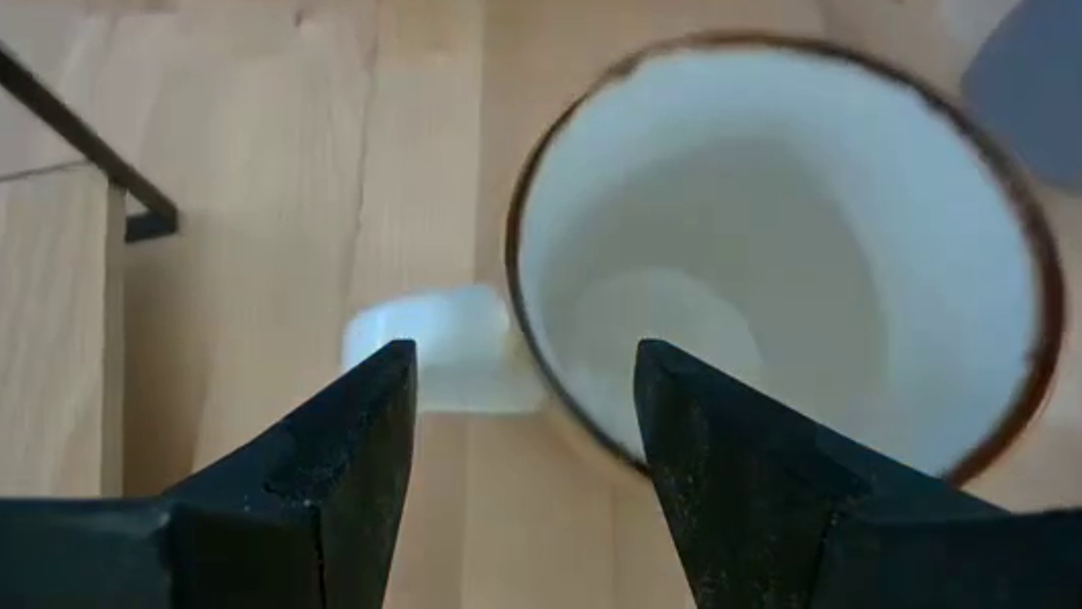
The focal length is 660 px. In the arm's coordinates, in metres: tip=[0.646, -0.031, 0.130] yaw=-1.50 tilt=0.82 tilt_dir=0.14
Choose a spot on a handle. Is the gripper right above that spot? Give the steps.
Handle: at (471, 353)
Going straight down, the gripper lands at: (523, 368)
Error right in the picture ~ -0.009 m
Error up in the picture ~ 0.009 m
Picture right, in the arm's axes = (cos(yaw), sin(yaw)) = (cos(-1.50), sin(-1.50)) = (0.071, -0.997)
Picture up, in the arm's axes = (-sin(yaw), cos(yaw)) = (0.997, 0.071)
Move = error right * picture right + error up * picture up = -0.009 * (0.071, -0.997) + 0.009 * (0.997, 0.071) = (0.008, 0.010) m
New position = tip + move = (0.646, -0.031) + (0.008, 0.010) = (0.654, -0.021) m
Length of the move = sqrt(0.008**2 + 0.010**2) = 0.013 m
Lined up (within 0.02 m)? 0.013 < 0.02, so yes
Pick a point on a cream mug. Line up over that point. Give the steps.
Cream mug: at (844, 229)
Going straight down, the gripper lands at: (523, 368)
Error right in the picture ~ 0.079 m
Error up in the picture ~ 0.043 m
Picture right, in the arm's axes = (cos(yaw), sin(yaw)) = (cos(-1.50), sin(-1.50)) = (0.071, -0.997)
Picture up, in the arm's axes = (-sin(yaw), cos(yaw)) = (0.997, 0.071)
Move = error right * picture right + error up * picture up = 0.079 * (0.071, -0.997) + 0.043 * (0.997, 0.071) = (0.048, -0.076) m
New position = tip + move = (0.646, -0.031) + (0.048, -0.076) = (0.694, -0.107) m
Length of the move = sqrt(0.048**2 + (-0.076)**2) = 0.090 m
Lined up already (within 0.02 m)? 0.090 >= 0.02, so no
